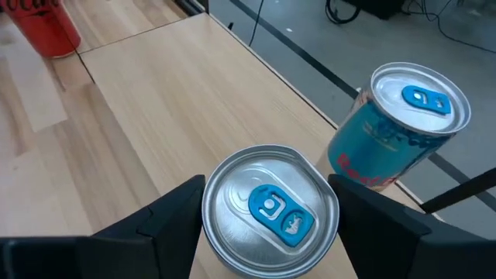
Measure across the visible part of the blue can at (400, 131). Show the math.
Physical size ≈ 5.1 cm
Endpoints: (355, 101), (433, 153)
Size in the image = √((433 - 355)² + (153 - 101)²) = 94 px
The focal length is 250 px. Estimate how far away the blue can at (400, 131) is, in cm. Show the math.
Depth = focal length · physical size / size in the image = 250 · 5.1 / 94 = 13.6 cm
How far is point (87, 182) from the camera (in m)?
0.287
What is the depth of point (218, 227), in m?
0.089
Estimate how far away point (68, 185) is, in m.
0.283
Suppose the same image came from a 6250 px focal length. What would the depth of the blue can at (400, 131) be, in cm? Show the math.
Depth = focal length · physical size / size in the image = 6250 · 5.1 / 94 = 339.1 cm
